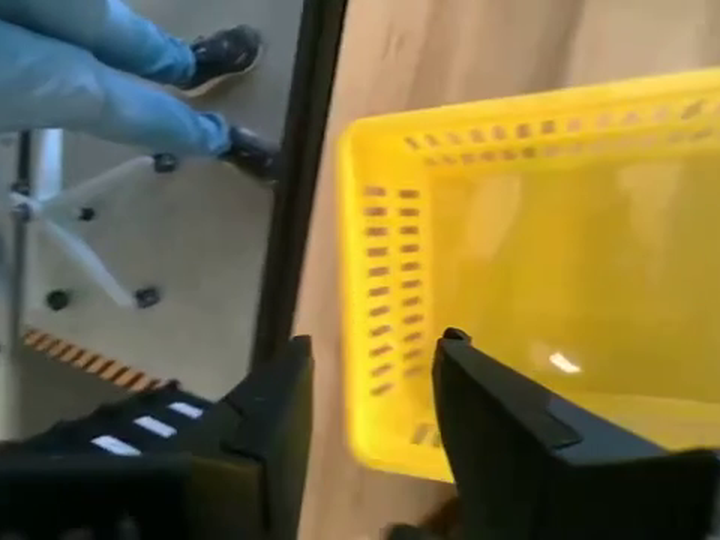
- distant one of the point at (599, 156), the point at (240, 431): The point at (599, 156).
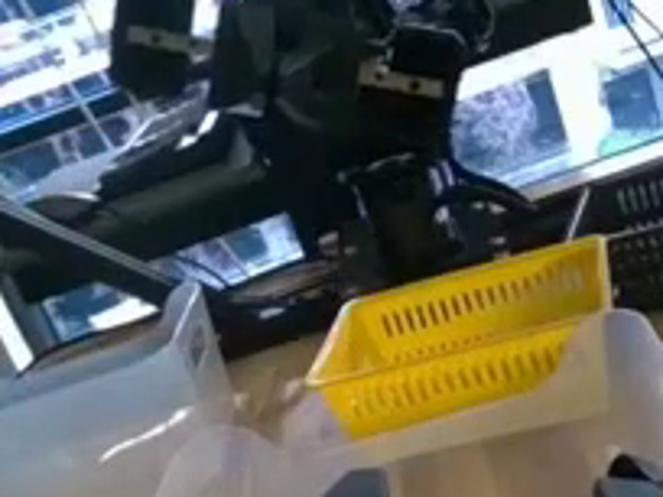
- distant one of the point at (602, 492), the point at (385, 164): The point at (385, 164).
